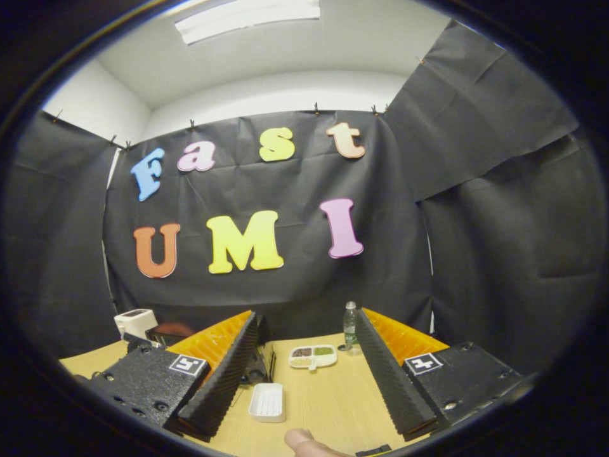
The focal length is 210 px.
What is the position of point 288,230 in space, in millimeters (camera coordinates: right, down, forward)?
(-75, 8, 943)

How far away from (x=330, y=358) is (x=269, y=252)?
1.889 feet

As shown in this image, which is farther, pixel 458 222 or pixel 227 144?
pixel 227 144

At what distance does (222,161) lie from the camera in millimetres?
1003

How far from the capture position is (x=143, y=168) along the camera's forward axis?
0.86 m

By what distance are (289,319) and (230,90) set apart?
182.4cm

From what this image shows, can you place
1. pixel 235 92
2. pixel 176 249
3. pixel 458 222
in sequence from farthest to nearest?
1. pixel 235 92
2. pixel 176 249
3. pixel 458 222

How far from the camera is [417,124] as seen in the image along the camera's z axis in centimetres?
77.7

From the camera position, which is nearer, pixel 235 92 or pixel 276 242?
pixel 276 242

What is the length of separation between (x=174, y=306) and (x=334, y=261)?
82.0 cm

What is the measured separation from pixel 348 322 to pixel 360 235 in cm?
48.2

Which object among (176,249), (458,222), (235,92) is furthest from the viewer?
(235,92)

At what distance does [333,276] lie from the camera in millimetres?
896

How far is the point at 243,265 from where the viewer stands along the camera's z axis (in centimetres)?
89.1

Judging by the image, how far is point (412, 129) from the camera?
2.723 ft

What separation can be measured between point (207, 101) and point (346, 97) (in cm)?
102.8

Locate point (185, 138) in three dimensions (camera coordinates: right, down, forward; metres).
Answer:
(-0.740, -0.647, 1.002)

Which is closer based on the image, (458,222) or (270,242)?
(458,222)

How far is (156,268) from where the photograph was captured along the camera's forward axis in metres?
0.82

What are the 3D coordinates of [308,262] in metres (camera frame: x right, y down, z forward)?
(0.019, 0.172, 0.903)

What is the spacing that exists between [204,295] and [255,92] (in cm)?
156.3

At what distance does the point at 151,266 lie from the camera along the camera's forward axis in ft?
2.68

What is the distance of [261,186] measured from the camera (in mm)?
985
